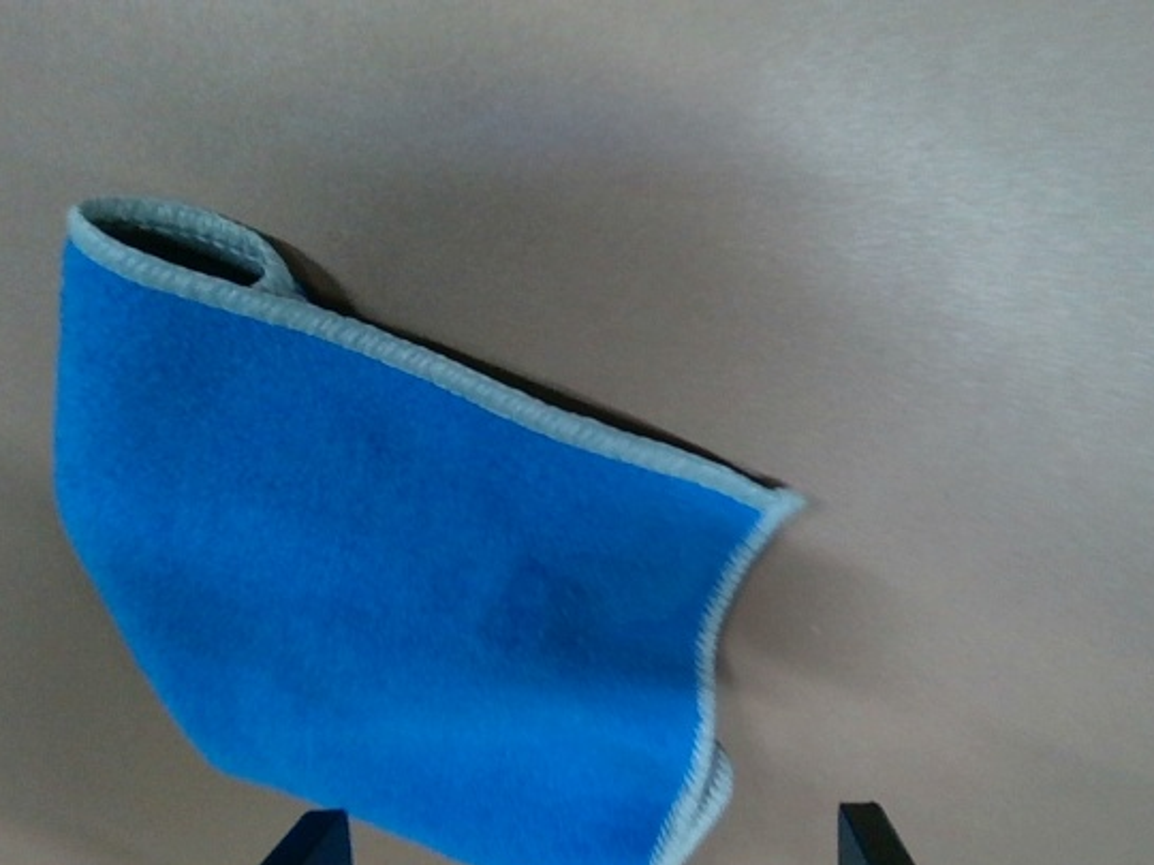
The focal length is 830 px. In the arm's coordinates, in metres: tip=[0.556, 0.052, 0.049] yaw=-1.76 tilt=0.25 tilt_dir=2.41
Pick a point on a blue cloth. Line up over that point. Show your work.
Blue cloth: at (422, 596)
Spot straight below the gripper: (627, 711)
Error right in the picture ≈ -0.048 m
Error up in the picture ≈ 0.028 m
Picture right, in the arm's axes = (cos(yaw), sin(yaw)) = (cos(-1.76), sin(-1.76)) = (-0.188, -0.982)
Picture up, in the arm's axes = (-sin(yaw), cos(yaw)) = (0.982, -0.188)
Move = error right · picture right + error up · picture up = -0.048 · (-0.188, -0.982) + 0.028 · (0.982, -0.188) = (0.037, 0.042) m
New position = tip + move = (0.556, 0.052) + (0.037, 0.042) = (0.593, 0.094) m
Length of the move = √(0.037² + 0.042²) = 0.056 m
Lined up before the move (within 0.02 m)? 0.056 ≥ 0.02, so no
